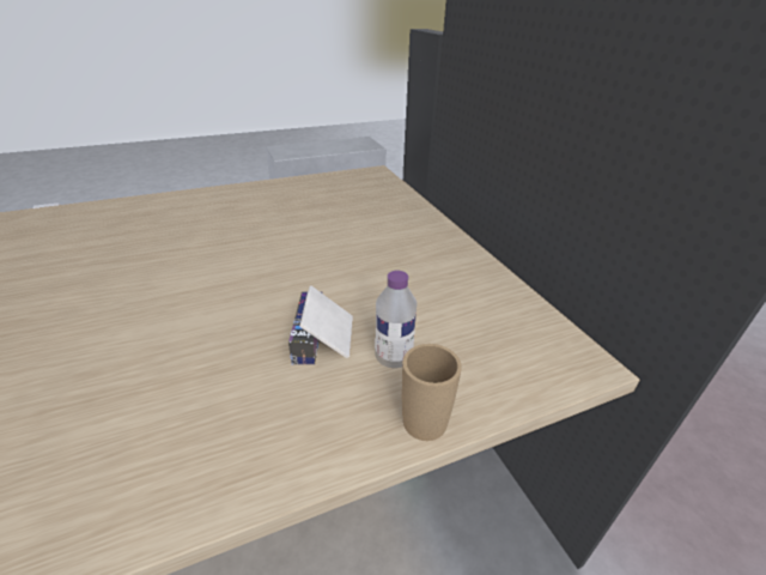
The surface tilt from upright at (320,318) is 46°.
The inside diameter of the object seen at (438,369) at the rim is 61 mm.
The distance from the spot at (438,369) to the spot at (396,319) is 93 mm.
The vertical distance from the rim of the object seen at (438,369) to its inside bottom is 105 mm.
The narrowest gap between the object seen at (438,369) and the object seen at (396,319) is 68 mm.
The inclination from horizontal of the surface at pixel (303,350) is 90°.
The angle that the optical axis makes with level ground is 35°.
